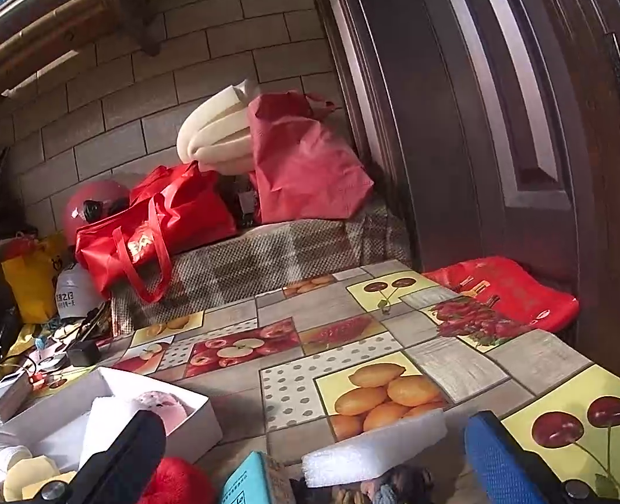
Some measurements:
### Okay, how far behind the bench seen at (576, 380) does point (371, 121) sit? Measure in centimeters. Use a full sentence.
The depth of point (371, 121) exceeds that of the bench seen at (576, 380) by 66.3 centimeters.

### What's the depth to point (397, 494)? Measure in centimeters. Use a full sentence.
The distance between the lens and point (397, 494) is 14.7 centimeters.

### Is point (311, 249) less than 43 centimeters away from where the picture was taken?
no

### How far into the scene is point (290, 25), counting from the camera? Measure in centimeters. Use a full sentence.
From the lens, point (290, 25) is about 107.7 centimeters away.

